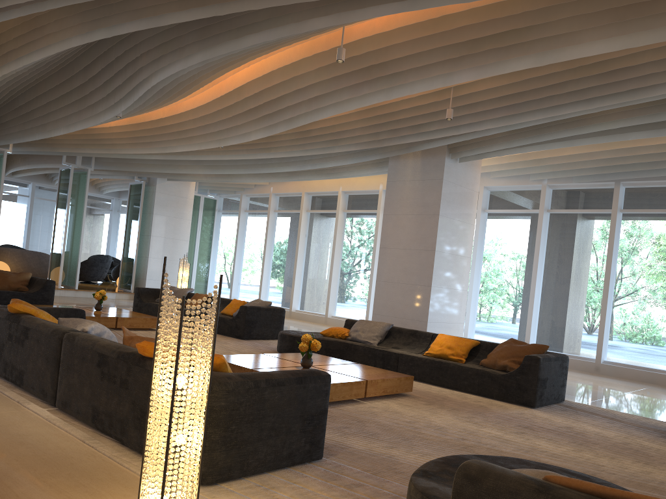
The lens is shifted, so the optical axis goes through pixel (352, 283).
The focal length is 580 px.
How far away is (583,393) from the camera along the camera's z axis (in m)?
7.90

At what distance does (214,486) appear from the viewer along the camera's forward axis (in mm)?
3062

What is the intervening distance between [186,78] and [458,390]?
5779 mm

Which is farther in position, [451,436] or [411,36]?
[411,36]

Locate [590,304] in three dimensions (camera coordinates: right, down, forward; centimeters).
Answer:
(446, 41, 1082)

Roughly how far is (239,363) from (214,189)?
1306cm

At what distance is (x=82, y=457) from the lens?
3.32 metres

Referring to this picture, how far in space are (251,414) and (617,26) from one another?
15.0ft

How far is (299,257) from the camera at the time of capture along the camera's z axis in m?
15.9

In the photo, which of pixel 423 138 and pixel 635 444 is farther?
pixel 423 138

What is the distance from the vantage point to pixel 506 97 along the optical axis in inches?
294

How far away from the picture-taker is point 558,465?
4182mm

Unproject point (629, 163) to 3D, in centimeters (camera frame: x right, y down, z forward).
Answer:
(466, -201, 970)

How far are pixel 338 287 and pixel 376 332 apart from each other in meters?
6.84

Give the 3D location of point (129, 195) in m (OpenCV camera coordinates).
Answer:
(-6.61, -2.59, 17.03)

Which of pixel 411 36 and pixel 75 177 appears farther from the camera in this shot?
pixel 75 177

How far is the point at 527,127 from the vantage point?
845 centimetres

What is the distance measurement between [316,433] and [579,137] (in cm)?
661

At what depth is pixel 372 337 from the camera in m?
8.26

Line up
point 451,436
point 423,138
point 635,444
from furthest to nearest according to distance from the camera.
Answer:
point 423,138
point 635,444
point 451,436

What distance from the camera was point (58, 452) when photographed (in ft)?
11.1

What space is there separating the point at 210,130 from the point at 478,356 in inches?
259

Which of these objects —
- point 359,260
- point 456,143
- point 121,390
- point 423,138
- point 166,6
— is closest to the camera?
point 121,390
